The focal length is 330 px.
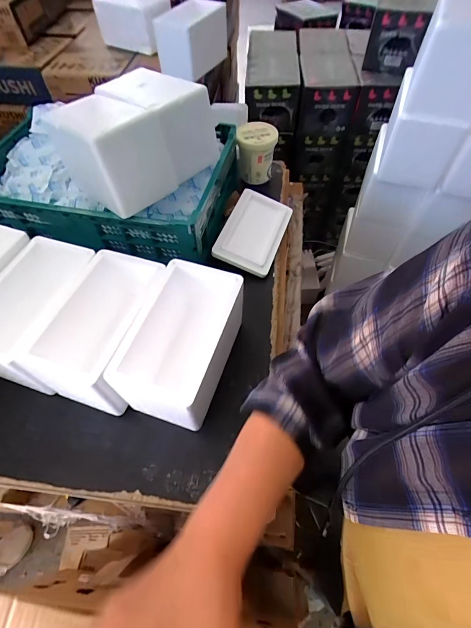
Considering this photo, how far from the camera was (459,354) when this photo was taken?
0.640ft

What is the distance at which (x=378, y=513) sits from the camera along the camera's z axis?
0.245 metres

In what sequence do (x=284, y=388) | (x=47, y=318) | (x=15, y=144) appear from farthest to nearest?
1. (x=15, y=144)
2. (x=47, y=318)
3. (x=284, y=388)

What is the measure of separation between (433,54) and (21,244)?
852mm

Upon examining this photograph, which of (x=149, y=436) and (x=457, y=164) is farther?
(x=457, y=164)

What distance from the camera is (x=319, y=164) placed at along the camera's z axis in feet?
4.213

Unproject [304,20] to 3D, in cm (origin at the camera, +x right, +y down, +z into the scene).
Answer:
(28.2, -120.9, 134.7)

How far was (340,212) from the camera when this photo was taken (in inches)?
56.50

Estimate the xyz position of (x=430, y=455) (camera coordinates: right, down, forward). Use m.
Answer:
(0.124, 0.090, 0.208)

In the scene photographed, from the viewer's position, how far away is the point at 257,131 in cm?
88.7

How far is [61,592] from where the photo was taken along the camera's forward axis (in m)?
0.526

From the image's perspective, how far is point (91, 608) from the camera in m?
0.496

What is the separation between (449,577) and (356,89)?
1290 mm

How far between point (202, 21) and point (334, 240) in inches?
38.20

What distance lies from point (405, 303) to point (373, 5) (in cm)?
166.4

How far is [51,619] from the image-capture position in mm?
336

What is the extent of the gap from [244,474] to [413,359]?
0.171 meters

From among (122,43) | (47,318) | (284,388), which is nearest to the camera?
(284,388)

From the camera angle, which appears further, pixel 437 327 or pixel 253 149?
pixel 253 149

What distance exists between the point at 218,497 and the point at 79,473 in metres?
0.395

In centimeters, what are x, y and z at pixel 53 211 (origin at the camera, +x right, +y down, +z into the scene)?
(-38.8, -21.9, 69.5)

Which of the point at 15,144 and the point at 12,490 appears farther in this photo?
the point at 15,144

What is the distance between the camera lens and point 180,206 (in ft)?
2.523
